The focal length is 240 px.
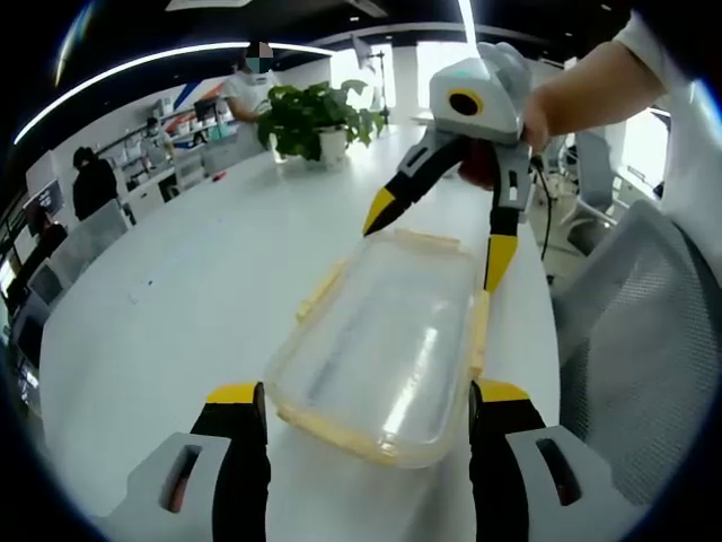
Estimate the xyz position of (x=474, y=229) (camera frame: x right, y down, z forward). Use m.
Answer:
(0.172, -0.067, 0.353)

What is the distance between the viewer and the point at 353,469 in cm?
12.7

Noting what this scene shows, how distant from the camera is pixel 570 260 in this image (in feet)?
4.552

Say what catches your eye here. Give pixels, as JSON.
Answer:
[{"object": "container", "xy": [384, 339]}]

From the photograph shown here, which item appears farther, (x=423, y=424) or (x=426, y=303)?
(x=426, y=303)

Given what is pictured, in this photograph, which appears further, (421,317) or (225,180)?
(225,180)

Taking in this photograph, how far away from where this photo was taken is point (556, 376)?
6.20 inches

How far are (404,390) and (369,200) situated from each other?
368 millimetres

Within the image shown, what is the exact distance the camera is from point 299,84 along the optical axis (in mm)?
4663

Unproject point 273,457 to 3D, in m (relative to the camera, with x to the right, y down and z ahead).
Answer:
(-0.071, 0.140, 0.130)

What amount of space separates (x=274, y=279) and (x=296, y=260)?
0.043 meters

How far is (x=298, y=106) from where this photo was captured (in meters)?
0.498

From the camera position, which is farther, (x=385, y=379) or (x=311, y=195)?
(x=311, y=195)

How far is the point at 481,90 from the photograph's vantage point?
0.385ft

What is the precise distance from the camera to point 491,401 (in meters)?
0.080

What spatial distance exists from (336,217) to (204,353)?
299mm

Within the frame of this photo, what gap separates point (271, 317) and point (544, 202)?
3.075 meters

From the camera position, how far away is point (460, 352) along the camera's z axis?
18.2 centimetres
